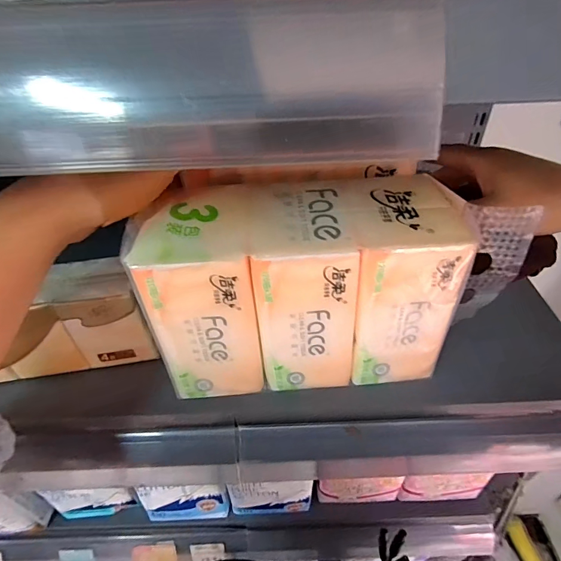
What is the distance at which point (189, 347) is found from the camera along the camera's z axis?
25.3 cm

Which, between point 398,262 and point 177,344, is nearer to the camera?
point 398,262

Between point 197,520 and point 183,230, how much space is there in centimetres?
40.3

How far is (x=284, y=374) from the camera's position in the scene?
27.7cm

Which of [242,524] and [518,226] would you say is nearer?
[518,226]

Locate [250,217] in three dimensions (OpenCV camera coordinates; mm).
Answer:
(-19, -41, 241)

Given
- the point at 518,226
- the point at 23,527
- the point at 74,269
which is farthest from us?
the point at 23,527

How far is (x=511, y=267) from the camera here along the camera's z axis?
0.263 meters

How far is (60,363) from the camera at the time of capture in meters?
0.310

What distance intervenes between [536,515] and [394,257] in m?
1.641

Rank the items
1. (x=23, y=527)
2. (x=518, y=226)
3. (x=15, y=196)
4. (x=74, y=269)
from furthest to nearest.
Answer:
1. (x=23, y=527)
2. (x=74, y=269)
3. (x=518, y=226)
4. (x=15, y=196)

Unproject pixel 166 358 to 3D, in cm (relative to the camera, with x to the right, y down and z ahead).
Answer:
(-7.8, 5.4, 26.1)

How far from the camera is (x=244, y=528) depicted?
1.528 feet

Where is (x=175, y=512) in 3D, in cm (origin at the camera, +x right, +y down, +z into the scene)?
(-12.6, 28.2, 46.2)

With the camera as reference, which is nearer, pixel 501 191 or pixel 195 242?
pixel 195 242

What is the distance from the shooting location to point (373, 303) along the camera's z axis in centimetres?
22.9

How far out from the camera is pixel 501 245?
0.835ft

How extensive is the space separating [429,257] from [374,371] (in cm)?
10.7

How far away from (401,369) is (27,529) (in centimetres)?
48.5

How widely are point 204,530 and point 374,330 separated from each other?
0.388 meters

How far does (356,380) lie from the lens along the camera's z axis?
0.287 metres

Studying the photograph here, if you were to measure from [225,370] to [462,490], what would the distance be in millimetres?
359

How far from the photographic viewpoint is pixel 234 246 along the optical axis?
0.217 metres
